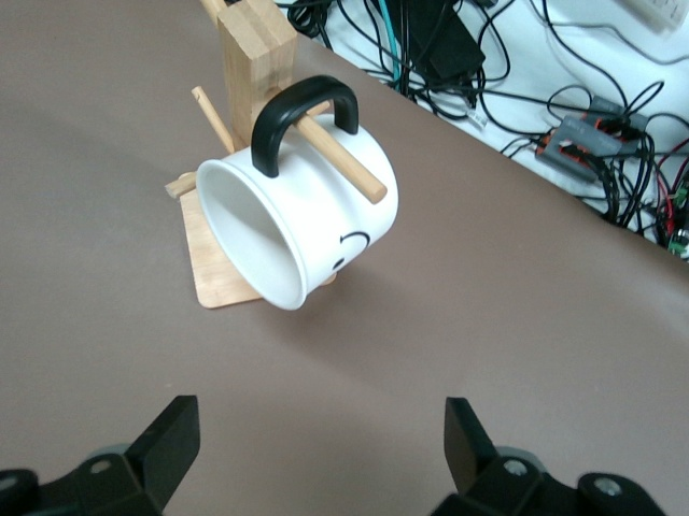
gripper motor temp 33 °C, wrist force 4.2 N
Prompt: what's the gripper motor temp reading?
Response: 33 °C

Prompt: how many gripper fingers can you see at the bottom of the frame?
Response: two fingers

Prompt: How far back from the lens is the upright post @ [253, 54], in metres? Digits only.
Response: 0.171

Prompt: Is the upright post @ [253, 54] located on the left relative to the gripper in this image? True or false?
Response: true

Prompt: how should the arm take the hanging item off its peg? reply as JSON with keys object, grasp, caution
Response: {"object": "white mug", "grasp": "grip the mug body or rim firmly, then slide the handle off the free end of the peg", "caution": "move slowly so the wooden stand doesn't tip"}

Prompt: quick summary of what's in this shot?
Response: A white mug with a black handle hangs from a wooden mug stand on a brownish-grey surface, with tangled cables and electronics at the upper right and two black gripper fingers at the bottom.

